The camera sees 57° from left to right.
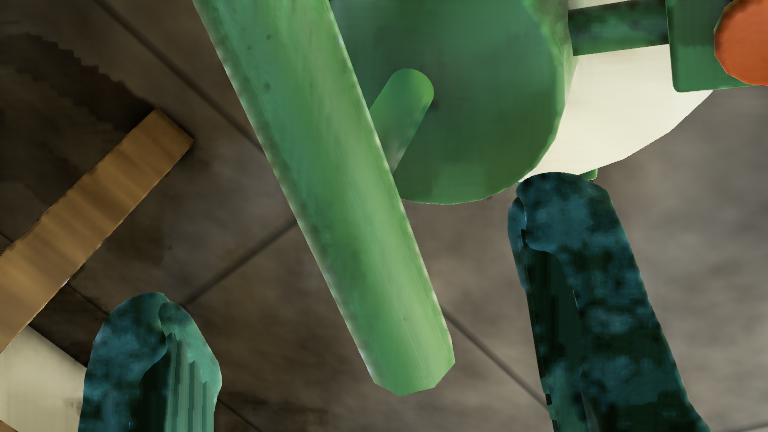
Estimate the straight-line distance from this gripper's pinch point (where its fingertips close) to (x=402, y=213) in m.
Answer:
0.030

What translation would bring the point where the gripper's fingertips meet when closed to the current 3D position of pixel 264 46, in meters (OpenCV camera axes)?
(-0.015, -0.041, -0.006)

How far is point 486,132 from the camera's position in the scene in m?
0.179

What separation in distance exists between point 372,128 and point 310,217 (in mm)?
21

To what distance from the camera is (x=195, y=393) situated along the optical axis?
111 millimetres

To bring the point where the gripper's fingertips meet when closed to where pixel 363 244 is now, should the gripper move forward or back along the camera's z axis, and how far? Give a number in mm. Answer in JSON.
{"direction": "forward", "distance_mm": 19}

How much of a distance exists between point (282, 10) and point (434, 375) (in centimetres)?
9.1

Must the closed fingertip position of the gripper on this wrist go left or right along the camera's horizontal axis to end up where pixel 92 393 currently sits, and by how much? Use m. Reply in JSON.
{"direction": "left", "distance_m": 0.039}

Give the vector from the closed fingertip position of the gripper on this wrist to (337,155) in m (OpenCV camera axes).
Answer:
(-0.004, -0.024, 0.007)

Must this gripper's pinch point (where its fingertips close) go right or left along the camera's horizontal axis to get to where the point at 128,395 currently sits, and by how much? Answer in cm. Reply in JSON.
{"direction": "left", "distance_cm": 3.2}

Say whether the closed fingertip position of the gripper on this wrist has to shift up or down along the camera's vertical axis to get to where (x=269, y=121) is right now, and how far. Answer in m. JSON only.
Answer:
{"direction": "up", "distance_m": 0.029}

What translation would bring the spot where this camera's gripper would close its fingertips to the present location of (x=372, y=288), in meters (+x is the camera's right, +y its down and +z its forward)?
(0.002, 0.002, 0.025)

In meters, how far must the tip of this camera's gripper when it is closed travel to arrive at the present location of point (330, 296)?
0.587

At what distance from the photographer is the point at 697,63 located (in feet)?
0.520

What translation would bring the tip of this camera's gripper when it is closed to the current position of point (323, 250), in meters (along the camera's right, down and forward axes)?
(-0.008, -0.006, 0.022)

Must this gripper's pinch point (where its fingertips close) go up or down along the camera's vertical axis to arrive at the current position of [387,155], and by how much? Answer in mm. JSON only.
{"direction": "up", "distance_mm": 26}

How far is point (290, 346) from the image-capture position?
78.5 cm

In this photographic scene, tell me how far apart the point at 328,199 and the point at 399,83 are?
0.156 feet

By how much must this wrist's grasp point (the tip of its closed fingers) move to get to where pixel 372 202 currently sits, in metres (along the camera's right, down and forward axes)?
(0.003, -0.015, 0.016)

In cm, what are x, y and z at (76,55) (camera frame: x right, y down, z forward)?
(-26.3, -13.7, 60.6)
